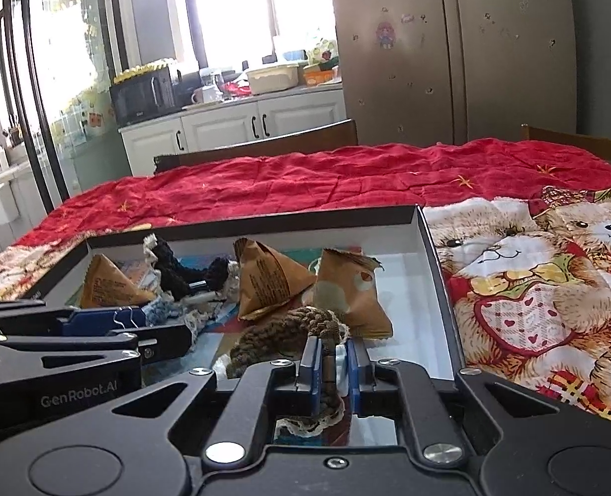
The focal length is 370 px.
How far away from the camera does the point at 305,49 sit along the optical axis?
182.8 centimetres

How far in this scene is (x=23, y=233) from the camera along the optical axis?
225.0 cm

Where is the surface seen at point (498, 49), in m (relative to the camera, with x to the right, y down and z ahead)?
(0.665, -0.711, 1.044)

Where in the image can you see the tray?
(425,299)

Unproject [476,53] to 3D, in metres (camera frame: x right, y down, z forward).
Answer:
(0.585, -0.694, 1.075)

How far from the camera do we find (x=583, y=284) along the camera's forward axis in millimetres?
198

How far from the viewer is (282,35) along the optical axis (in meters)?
1.91

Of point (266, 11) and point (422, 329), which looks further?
point (266, 11)

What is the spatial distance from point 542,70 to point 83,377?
1.48m

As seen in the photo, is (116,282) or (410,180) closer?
(116,282)

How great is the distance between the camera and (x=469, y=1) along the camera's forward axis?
3.231 feet

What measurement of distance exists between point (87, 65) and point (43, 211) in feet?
3.24

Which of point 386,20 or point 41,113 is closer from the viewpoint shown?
point 386,20

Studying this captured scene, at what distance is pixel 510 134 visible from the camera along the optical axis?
3.838ft

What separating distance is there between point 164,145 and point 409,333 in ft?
6.62

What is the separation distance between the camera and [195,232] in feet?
1.01

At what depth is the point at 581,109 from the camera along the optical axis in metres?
1.08

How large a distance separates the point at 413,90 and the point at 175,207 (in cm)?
104.7
